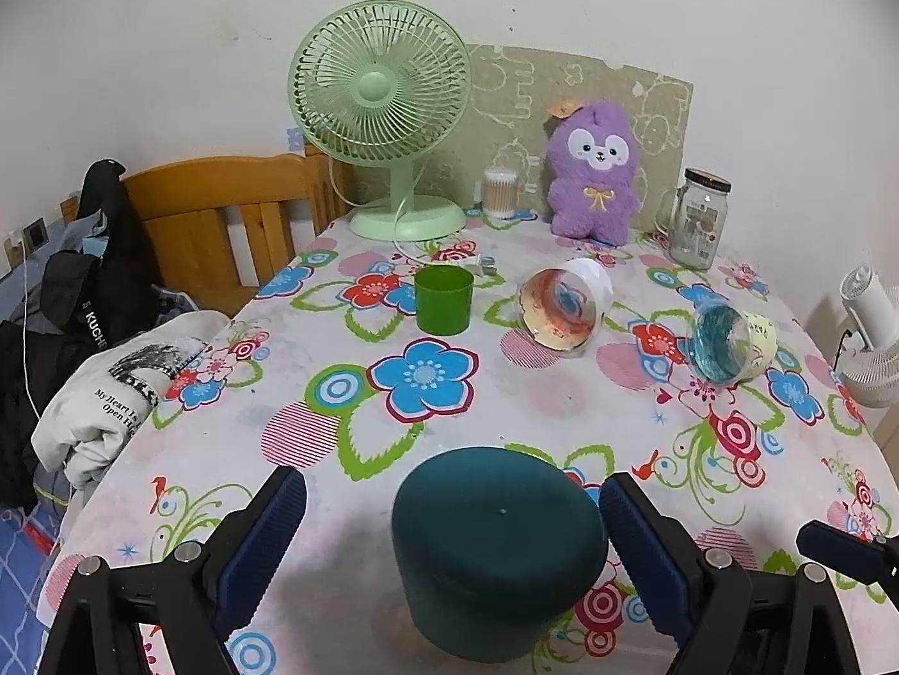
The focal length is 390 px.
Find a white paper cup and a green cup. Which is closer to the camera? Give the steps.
White paper cup: at (565, 314), depth ≈ 36.7 cm
Green cup: at (442, 300), depth ≈ 32.3 cm
Depths: 32.3 < 36.7
Closer: green cup
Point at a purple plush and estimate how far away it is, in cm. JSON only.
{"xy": [593, 177], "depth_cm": 48.0}
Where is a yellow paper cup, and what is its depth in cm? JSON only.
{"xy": [731, 340], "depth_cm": 29.5}
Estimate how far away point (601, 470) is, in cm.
23.4
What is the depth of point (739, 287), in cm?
45.8
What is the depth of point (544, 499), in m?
0.104
